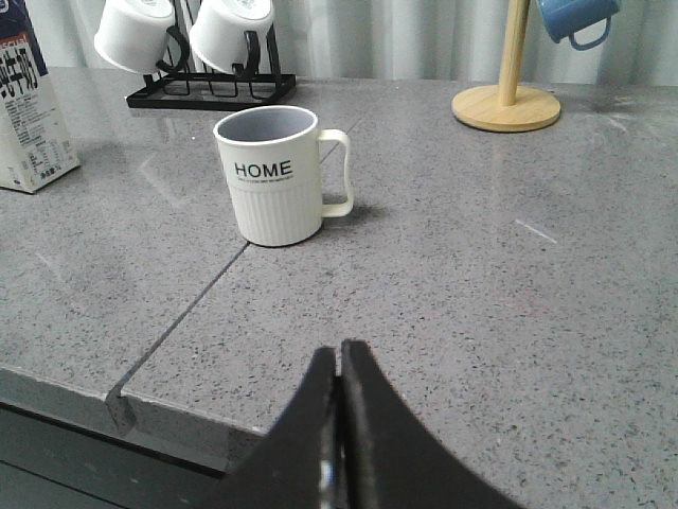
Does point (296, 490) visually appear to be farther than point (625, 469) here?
No

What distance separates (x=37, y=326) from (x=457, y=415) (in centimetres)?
29.7

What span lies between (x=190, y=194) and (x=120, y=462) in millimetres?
267

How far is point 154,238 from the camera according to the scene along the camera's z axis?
465mm

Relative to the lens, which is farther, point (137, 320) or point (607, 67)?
point (607, 67)

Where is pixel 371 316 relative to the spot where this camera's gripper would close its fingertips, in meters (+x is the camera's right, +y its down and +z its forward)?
(0.018, 0.018, 0.236)

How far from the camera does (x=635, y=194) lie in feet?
1.494

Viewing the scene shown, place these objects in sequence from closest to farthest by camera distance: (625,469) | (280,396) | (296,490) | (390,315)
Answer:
(296,490) < (625,469) < (280,396) < (390,315)

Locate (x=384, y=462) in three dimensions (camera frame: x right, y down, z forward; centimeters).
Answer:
(0.5, 2.9, 7.0)

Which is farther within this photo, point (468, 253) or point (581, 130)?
point (581, 130)

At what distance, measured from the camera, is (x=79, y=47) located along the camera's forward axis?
0.998m

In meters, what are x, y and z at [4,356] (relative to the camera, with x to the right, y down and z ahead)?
(-0.227, 0.076, 0.350)

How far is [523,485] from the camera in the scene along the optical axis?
246 mm

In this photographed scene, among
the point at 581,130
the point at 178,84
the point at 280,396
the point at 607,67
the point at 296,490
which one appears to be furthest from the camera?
the point at 178,84

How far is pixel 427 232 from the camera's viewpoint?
0.433m

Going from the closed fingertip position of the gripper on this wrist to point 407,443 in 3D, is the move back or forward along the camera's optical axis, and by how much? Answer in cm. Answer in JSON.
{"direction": "back", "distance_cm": 4.2}

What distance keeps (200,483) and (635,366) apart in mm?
273

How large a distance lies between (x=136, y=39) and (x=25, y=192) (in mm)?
245

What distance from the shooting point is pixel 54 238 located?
48.2cm

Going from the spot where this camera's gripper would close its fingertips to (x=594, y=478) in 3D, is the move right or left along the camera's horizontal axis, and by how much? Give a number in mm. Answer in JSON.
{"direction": "right", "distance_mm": 118}

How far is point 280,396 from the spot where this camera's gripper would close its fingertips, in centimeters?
19.7

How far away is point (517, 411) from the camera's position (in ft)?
0.921

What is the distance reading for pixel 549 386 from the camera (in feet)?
0.961

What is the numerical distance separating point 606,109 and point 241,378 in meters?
0.542

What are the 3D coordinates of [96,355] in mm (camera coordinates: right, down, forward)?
(-162, 74, 343)

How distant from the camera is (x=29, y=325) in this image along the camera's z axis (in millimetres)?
376

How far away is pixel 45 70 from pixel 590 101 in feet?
2.059
